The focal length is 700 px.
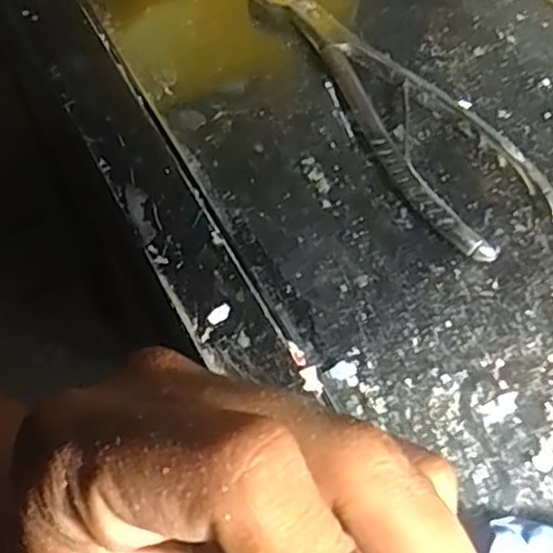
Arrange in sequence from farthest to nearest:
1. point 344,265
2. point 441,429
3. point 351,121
point 351,121, point 344,265, point 441,429

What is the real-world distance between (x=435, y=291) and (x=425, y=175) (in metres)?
0.059

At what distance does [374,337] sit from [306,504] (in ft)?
0.567

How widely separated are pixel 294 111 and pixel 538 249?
0.127 metres

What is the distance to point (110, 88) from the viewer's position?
32.9cm

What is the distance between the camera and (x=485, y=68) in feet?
1.161

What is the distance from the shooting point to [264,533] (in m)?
0.113

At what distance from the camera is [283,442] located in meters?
0.118

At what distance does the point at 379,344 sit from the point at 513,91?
15.5cm

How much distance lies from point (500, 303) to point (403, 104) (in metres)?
0.108

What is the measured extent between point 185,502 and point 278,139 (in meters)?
0.234

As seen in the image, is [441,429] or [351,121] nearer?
[441,429]

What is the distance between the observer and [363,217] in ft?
1.017

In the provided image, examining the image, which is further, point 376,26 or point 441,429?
point 376,26

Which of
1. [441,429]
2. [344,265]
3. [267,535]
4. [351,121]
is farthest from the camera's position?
[351,121]

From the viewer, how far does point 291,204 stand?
1.021ft

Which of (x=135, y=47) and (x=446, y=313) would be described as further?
(x=135, y=47)

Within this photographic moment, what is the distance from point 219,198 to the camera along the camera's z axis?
0.311 meters

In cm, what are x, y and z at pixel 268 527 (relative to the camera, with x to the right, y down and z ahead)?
(-0.1, 4.0, 11.3)

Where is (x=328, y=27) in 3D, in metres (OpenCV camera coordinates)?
(0.026, -0.126, 0.349)

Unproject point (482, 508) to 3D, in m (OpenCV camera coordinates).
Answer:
(0.074, 0.083, 0.259)

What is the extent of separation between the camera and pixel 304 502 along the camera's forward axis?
11.7 centimetres

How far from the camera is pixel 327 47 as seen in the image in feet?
1.125
